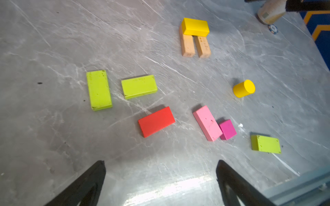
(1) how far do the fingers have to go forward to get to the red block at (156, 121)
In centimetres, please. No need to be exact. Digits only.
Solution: 10
